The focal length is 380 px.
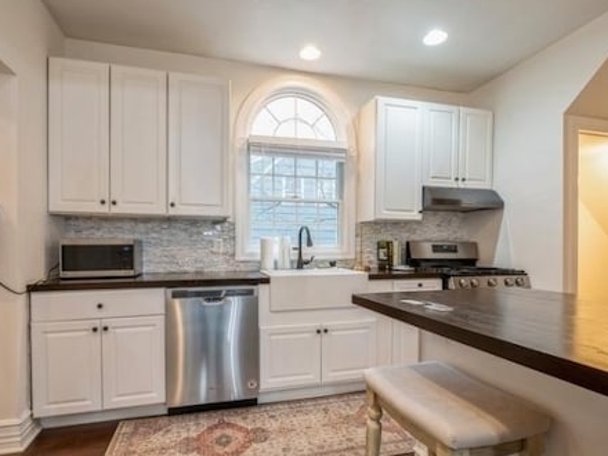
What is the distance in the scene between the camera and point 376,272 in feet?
10.6

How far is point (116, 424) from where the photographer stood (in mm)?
2365

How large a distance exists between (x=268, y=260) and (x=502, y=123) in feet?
8.36

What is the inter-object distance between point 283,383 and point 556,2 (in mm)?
3213

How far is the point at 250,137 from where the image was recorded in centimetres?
326

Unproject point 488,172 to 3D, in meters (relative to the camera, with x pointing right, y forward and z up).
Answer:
(1.77, 3.73, 0.53)

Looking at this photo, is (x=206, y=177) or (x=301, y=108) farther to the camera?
(x=301, y=108)

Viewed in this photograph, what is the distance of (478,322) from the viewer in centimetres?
113

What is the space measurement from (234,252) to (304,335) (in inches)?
38.6

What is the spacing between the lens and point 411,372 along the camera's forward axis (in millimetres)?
1470

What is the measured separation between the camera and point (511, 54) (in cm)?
333

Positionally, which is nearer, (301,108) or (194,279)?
(194,279)

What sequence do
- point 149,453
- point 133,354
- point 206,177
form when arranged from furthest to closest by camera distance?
point 206,177, point 133,354, point 149,453

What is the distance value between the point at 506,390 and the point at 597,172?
4.00 m

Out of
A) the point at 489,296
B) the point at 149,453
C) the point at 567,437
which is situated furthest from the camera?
the point at 149,453

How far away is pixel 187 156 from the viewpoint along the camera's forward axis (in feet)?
9.40

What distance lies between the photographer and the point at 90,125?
2.66 m

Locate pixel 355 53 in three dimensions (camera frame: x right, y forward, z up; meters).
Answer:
(0.42, 3.25, 1.44)

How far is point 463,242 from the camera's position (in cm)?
385

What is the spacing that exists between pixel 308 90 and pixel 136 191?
5.96ft

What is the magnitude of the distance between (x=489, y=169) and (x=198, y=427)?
3390 mm

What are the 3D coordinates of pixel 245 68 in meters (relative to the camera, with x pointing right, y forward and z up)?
(-0.52, 3.40, 1.39)

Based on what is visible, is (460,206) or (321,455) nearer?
(321,455)
